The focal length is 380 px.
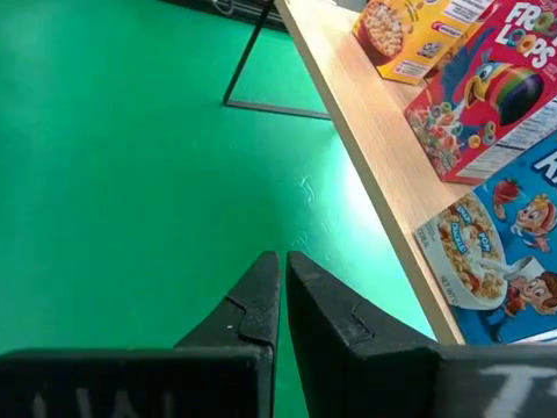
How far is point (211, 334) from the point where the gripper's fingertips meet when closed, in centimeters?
5.1

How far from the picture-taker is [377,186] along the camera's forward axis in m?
0.246

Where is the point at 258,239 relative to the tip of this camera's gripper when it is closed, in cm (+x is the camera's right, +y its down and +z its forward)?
(-2.4, 1.2, 25.5)

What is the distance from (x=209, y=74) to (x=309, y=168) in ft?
0.568

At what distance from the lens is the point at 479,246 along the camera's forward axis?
0.194 meters

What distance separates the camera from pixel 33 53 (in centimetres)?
36.1

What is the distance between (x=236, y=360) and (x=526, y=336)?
0.183 metres

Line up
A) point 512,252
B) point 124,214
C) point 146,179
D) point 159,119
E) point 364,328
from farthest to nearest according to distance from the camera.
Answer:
point 159,119, point 146,179, point 124,214, point 512,252, point 364,328

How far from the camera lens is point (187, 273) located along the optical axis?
31.1cm

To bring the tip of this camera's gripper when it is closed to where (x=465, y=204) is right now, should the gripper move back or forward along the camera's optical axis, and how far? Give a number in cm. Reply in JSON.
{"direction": "forward", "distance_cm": 9.4}

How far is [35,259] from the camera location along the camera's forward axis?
261mm

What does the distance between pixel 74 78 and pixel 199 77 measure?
14.4cm

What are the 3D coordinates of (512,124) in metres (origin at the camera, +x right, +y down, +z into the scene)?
(0.144, -0.052, 0.241)

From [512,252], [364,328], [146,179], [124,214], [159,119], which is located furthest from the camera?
[159,119]

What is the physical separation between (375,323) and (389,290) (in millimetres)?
361

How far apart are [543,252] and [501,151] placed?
11.4cm

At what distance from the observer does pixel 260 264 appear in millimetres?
95

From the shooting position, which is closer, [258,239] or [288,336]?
[288,336]

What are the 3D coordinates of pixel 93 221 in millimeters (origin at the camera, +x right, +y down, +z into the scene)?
(-150, 10, 298)

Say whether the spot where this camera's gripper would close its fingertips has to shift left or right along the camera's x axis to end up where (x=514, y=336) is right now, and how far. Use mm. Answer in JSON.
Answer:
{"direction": "right", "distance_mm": 103}

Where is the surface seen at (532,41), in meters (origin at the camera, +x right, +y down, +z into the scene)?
(0.150, -0.100, 0.232)

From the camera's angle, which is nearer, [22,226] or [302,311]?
[302,311]

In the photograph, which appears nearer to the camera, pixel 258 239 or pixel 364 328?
pixel 364 328

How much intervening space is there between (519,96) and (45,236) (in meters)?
0.334

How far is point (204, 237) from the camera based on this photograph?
1.111ft

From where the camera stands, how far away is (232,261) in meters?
0.338

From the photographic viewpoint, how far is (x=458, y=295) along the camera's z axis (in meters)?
0.202
